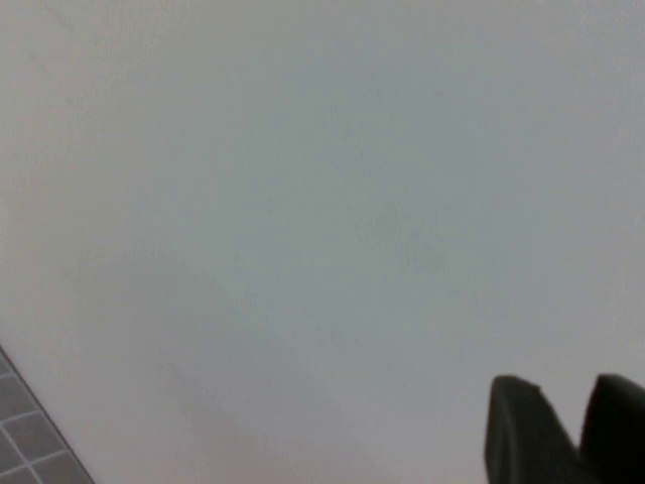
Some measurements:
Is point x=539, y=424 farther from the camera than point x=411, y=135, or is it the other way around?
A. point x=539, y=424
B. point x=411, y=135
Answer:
B.
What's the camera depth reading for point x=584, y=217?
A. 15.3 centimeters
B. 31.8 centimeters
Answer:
B.
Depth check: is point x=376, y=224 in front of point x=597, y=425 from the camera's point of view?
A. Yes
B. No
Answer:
B.
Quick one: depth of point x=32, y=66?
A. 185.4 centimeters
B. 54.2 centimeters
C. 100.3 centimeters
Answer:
B.
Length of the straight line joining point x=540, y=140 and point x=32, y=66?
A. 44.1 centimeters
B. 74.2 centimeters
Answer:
A.
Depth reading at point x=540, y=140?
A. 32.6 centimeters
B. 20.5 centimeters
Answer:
A.
